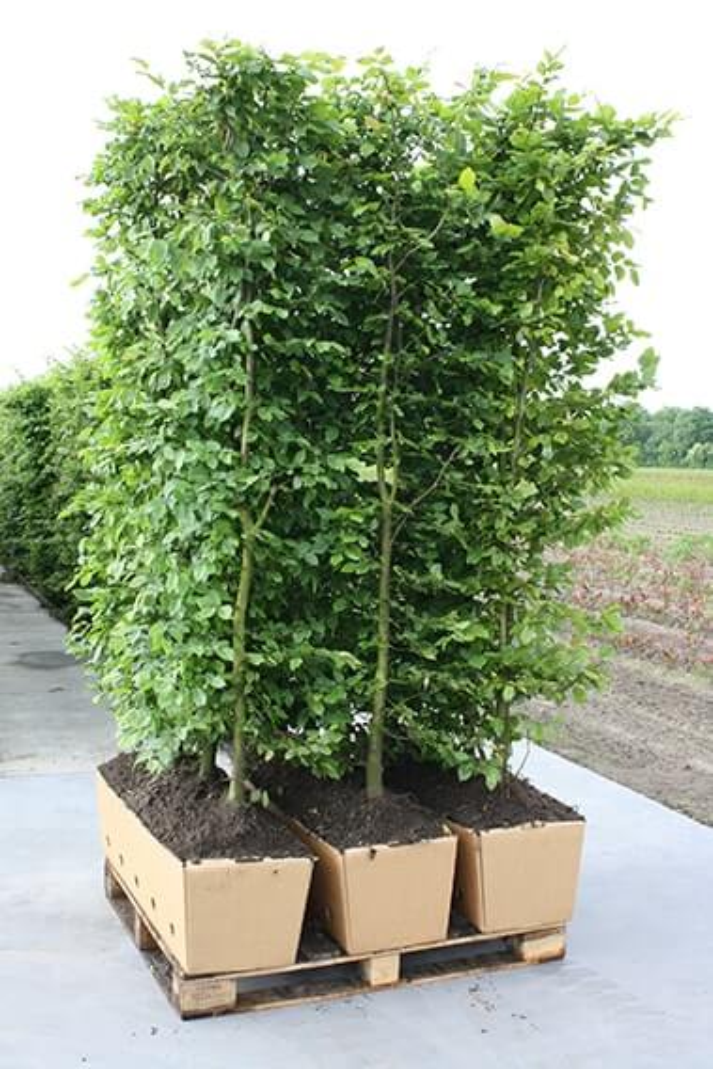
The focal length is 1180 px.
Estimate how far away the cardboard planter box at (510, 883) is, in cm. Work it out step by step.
Edges: (456, 876), (579, 876)
Actual span ≈ 32.5 cm
Span in pixels = 579 − 456 = 123 px
Depth = focal length × actual span / span in pixels = 1180 × 32.5 / 123 = 311.8 cm
